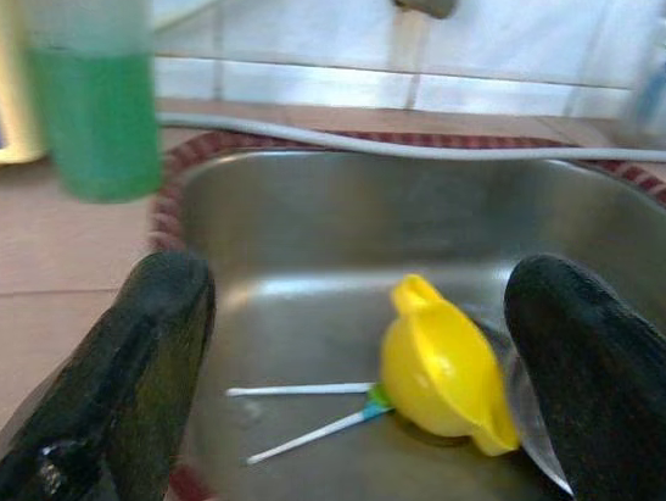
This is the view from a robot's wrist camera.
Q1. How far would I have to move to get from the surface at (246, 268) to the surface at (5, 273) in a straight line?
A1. ~210 mm

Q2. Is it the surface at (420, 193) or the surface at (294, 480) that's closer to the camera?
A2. The surface at (294, 480)

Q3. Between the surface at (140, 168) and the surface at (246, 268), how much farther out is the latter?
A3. ~132 mm

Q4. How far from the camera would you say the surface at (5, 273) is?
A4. ~224 mm

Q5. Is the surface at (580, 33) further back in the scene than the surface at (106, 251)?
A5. Yes

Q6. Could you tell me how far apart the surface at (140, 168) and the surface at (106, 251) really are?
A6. ~62 mm

